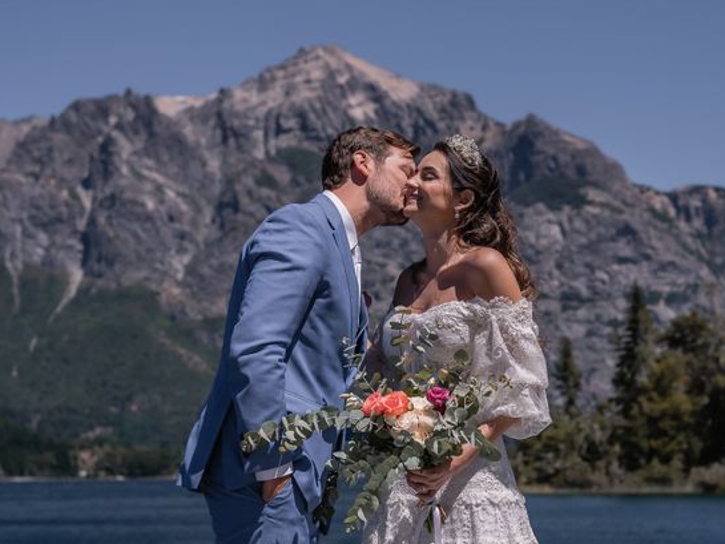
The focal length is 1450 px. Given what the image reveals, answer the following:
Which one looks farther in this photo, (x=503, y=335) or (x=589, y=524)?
(x=589, y=524)

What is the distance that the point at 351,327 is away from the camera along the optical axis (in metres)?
5.50

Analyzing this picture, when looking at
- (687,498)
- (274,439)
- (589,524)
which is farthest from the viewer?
(687,498)

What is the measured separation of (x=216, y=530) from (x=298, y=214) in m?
1.20

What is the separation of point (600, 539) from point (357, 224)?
46.9 metres

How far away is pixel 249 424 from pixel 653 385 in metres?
73.1

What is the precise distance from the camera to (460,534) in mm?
5542

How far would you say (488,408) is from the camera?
5576mm

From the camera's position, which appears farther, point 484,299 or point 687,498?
point 687,498

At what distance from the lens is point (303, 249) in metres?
5.32

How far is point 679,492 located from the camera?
7507cm

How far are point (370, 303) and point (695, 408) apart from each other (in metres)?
69.9

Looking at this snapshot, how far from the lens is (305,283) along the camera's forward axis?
5269 millimetres

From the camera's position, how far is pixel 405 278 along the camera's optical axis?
238 inches

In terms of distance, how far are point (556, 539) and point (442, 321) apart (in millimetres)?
47524

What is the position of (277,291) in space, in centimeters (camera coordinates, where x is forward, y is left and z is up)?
(520, 30, -7)

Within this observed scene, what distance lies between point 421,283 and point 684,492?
71.3m

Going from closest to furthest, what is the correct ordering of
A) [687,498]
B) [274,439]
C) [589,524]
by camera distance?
1. [274,439]
2. [589,524]
3. [687,498]

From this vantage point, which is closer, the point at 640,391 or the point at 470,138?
the point at 470,138

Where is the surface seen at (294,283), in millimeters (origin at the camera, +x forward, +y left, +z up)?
(5242, 245, -43)

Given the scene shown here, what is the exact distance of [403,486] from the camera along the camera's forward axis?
5.60m

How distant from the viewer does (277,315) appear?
5.16 meters

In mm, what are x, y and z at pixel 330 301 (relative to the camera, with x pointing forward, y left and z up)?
(5409, 119, -109)
